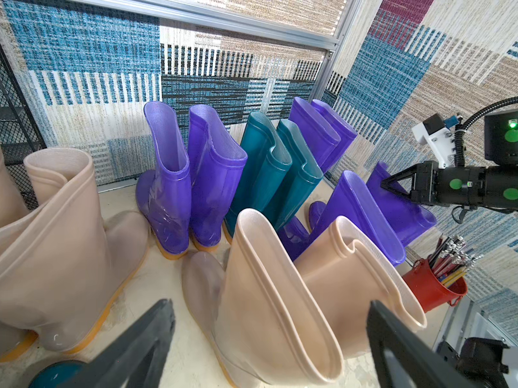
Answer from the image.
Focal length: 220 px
(1) If a robot sorting these two by position mixed up its rule and ordered them left-to-right instead of right-to-left, which comes first, the short beige-pink rain boot near 54,265 or the beige boot near 254,310?
Solution: The short beige-pink rain boot.
(2) If the photo were rotated 180 degrees, which side of the tall purple rain boot near 164,185 would the short beige-pink rain boot near 54,265 be on, left or right?
Solution: Right.
(3) From the camera's view, which of right or left makes the statement 'the tall purple rain boot near 164,185 lies to the ___ of the beige boot near 254,310' untrue?
Solution: Right.
